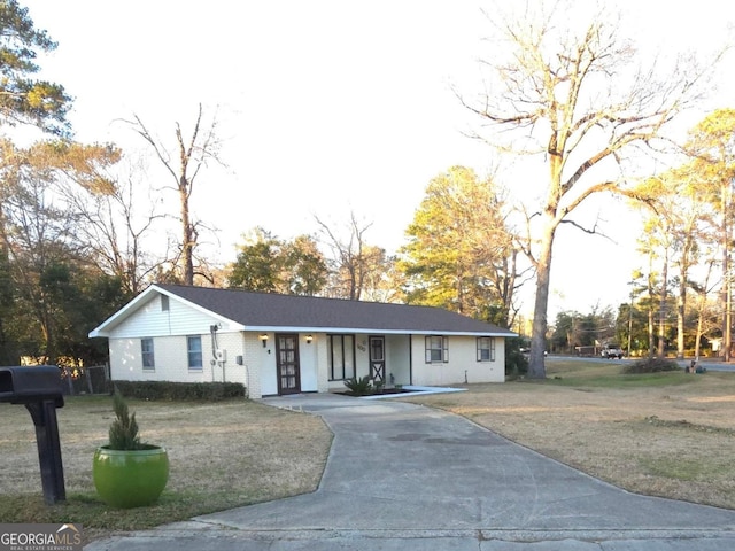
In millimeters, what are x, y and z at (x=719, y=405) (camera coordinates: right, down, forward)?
(10732, 3974, 17891)

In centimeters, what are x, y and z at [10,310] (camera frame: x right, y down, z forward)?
(-1492, 147, 2455)

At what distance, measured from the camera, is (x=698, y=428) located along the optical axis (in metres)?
11.6

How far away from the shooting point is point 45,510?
529 cm

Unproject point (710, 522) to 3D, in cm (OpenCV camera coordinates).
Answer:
(304, 219, 520)

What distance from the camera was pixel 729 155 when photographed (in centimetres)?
3972

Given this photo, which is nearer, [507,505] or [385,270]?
[507,505]

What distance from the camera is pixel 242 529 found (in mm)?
5039

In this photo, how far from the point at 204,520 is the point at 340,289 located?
4729 cm

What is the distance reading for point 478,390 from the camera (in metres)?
22.0

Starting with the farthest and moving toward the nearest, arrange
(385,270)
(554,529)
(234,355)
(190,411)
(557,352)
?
(557,352)
(385,270)
(234,355)
(190,411)
(554,529)

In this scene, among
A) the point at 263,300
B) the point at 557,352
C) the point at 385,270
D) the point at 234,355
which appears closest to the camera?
the point at 234,355

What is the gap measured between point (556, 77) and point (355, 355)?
16.7 metres

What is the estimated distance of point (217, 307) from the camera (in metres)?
19.4

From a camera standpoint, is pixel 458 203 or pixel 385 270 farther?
pixel 385 270

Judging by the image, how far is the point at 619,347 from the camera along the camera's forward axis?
70188mm

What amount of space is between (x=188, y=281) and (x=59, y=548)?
29.6 meters

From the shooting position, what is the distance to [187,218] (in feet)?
112

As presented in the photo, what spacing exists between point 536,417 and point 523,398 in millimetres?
5192

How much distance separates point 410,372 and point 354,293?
2366 centimetres

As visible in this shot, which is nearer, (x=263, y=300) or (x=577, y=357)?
(x=263, y=300)

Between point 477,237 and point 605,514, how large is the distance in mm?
26154

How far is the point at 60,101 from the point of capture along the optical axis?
21703 millimetres
